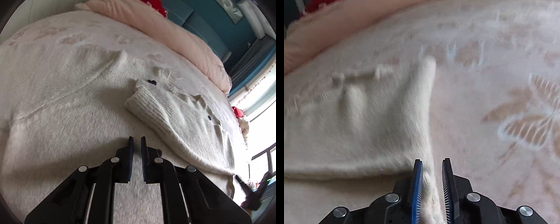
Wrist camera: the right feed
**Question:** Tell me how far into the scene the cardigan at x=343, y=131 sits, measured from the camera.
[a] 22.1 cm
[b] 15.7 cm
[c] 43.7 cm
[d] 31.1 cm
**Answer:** a

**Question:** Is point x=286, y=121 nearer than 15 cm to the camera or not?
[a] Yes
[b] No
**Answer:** b

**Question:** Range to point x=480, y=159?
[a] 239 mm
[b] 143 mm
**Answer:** b

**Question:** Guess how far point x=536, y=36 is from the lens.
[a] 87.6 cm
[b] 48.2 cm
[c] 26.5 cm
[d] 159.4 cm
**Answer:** c

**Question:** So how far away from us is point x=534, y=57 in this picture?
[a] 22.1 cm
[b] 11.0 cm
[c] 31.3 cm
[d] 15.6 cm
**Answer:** a

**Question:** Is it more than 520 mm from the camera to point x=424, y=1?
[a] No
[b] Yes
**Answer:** b

